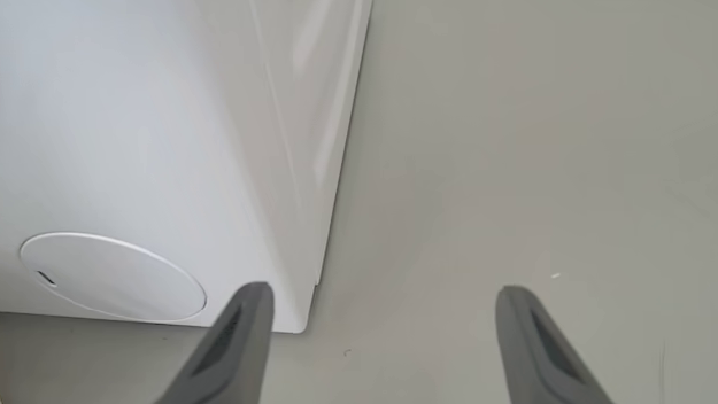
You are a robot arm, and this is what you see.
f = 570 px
The surface at (x=30, y=338) is how far from the camera? (in millimeters) 416
Looking at this photo, is the surface at (x=580, y=216) farther from the camera than the surface at (x=651, y=395)? True or false? True
What distance is the surface at (x=483, y=24) from the camera at? (in millimeters) 591
Estimate how far the surface at (x=483, y=24) lies from the surface at (x=580, y=216) in the physical scene. (in millimeters) 250
Give me the depth of the surface at (x=354, y=364). (in millimeters) 386
Estimate how far from the lens the surface at (x=82, y=349) is. (in millimeters) 409
